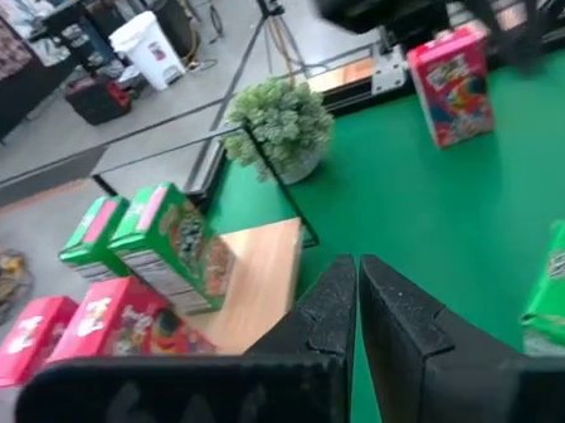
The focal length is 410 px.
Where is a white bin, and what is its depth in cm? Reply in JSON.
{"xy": [142, 47], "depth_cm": 351.4}
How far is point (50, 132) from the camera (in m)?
4.289
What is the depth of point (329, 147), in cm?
61.4
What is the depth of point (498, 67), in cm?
58.1
